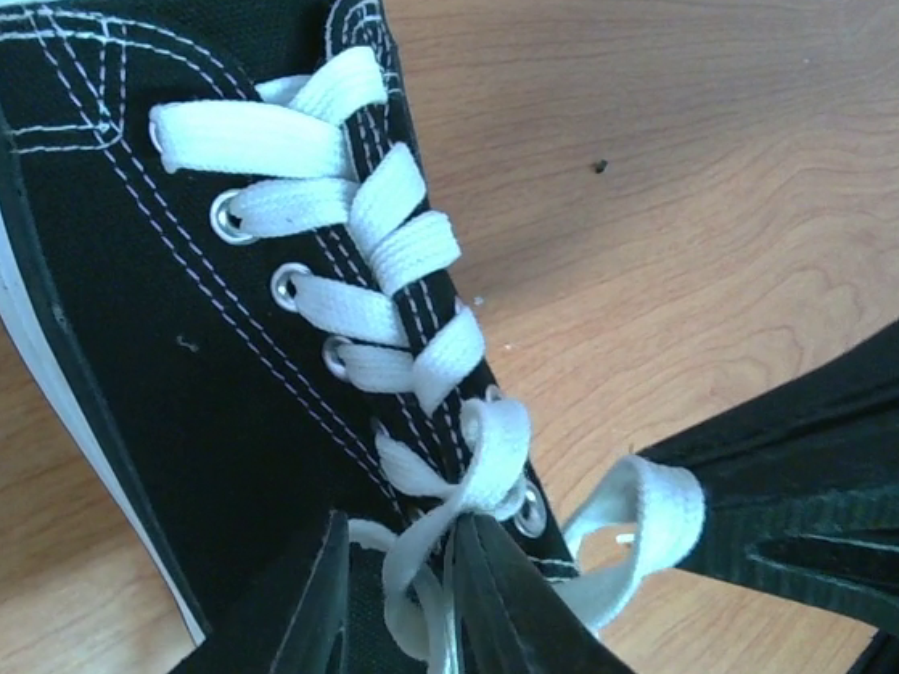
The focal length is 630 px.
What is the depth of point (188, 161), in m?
0.099
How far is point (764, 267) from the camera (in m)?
0.260
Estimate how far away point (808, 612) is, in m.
0.254
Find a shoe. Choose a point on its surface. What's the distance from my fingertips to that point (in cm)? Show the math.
Where the fingertips would meet: pixel (404, 553), depth ~ 9.5 cm
Shoe: pixel (174, 134), depth ~ 9.7 cm
Ahead = object depth - fingertip depth = 9.7 - 9.5 = 0.2 cm
Right of the fingertips ~ -3.6 cm
Down from the fingertips ~ -6.4 cm
Straight-line distance = sqrt(ahead**2 + right**2 + down**2) = sqrt(0.2**2 + (-3.6)**2 + (-6.4)**2) = 7.3 cm
